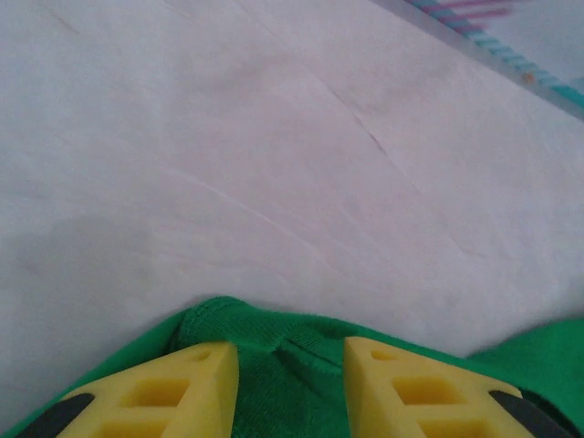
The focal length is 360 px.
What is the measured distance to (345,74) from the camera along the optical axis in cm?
12.4

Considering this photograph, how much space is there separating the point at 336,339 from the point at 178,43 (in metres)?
0.094

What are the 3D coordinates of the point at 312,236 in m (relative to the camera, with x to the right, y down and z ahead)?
(0.008, 0.005, 0.111)

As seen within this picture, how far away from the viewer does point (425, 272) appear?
0.134 m

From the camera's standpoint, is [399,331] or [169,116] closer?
[169,116]

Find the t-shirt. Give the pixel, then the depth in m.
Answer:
[538,351], 0.153 m

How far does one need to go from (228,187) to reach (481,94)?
13.2 centimetres

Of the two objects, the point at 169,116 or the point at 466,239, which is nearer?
the point at 169,116

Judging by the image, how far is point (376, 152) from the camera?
128 mm

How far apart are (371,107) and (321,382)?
0.094 meters

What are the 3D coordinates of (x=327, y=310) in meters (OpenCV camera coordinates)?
(0.013, 0.028, 0.111)

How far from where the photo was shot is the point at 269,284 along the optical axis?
10.3 cm

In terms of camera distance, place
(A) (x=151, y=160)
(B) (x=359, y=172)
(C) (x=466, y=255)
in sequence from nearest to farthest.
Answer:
(A) (x=151, y=160)
(B) (x=359, y=172)
(C) (x=466, y=255)

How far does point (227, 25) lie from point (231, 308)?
8.1cm

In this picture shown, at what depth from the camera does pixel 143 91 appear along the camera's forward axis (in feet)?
0.300

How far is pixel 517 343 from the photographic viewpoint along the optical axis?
0.504 feet

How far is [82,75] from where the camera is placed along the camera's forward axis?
0.085 m

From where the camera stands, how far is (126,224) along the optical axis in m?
0.086
